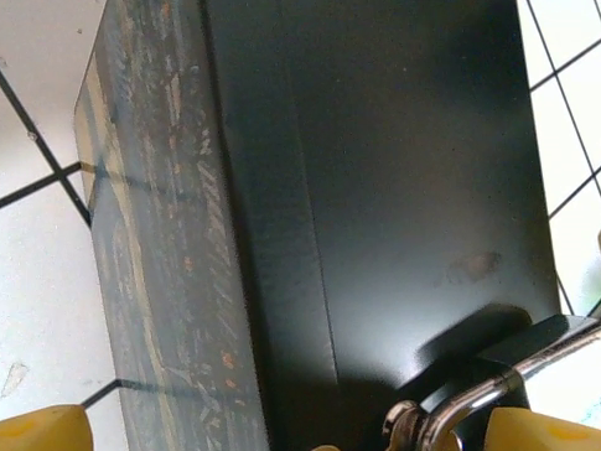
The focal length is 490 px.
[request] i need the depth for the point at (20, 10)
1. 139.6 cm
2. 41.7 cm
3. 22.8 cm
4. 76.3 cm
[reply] 3. 22.8 cm
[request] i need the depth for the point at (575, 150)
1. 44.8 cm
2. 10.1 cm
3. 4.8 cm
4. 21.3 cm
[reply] 1. 44.8 cm
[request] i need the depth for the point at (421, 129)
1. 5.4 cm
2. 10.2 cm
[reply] 2. 10.2 cm
